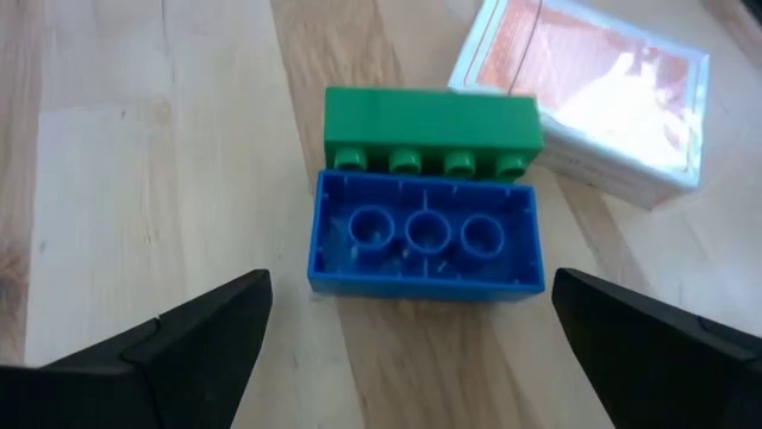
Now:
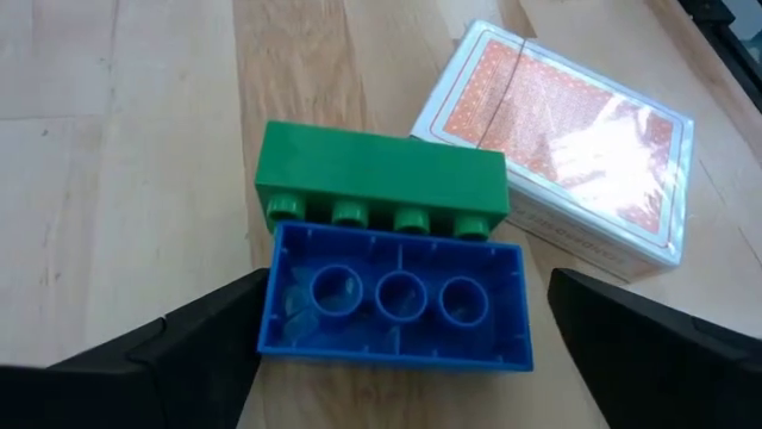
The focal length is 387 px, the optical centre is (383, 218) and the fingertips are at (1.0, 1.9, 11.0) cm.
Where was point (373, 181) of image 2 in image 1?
[423, 131]
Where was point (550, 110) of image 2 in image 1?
[572, 56]
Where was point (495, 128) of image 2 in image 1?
[523, 76]
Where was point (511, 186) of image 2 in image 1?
[542, 125]
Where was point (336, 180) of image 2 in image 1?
[391, 132]
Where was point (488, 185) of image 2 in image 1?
[524, 126]
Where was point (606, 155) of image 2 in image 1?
[625, 95]
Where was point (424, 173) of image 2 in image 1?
[467, 120]
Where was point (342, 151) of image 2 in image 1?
[394, 108]
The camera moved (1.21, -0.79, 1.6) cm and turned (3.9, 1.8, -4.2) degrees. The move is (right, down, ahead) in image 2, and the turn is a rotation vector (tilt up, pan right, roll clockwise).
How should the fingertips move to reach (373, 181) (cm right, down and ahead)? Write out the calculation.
Match in image 1: (423, 131)
Lens distortion: small
With the camera's turn undone = (423, 131) rotated by (-3.9, -1.8, 4.2) degrees = (416, 161)
Disparity in x = 416 − 373 = 43 px
Pixels from centre = 416 − 383 = 33 px
Depth = (focal length × move right − pixels from centre × move ahead) ÷ disparity = (387 × 1.21 − 33 × 1.6) ÷ 43 = (468.27 − 52.8) ÷ 43 = 415.47 ÷ 43 = 9.7 cm
Right of the camera = (x − centre x) × depth ÷ focal length = (373 − 383) × 9.7 ÷ 387 = -0.3 cm
Down from the camera = (y − centre y) × depth ÷ focal length = (181 − 218) × 9.7 ÷ 387 = -0.9 cm
Offset = (right, down, depth) − fingertips = (-0.3, -0.9, 9.7) − (1.0, 1.9, 11.0) = (-1.3, -2.8, -1.3) cm
Would closing now pinch that exact spot? no
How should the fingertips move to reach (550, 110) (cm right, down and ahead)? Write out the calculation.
Match in image 1: (572, 56)
Lens distortion: small
With the camera's turn undone = (572, 56) rotated by (-3.9, -1.8, 4.2) degrees = (563, 101)
Disparity in x = 563 − 550 = 13 px
Pixels from centre = 563 − 383 = 180 px
Depth = (focal length × move right − pixels from centre × move ahead) ÷ disparity = (387 × 1.21 − 180 × 1.6) ÷ 13 = (468.27 − 288) ÷ 13 = 180.27 ÷ 13 = 13.9 cm
Right of the camera = (x − centre x) × depth ÷ focal length = (550 − 383) × 13.9 ÷ 387 = 6.0 cm
Down from the camera = (y − centre y) × depth ÷ focal length = (110 − 218) × 13.9 ÷ 387 = -3.9 cm
Offset = (right, down, depth) − fingertips = (6.0, -3.9, 13.9) − (1.0, 1.9, 11.0) = (5.0, -5.8, 2.9) cm
Would closing now pinch that exact spot? no
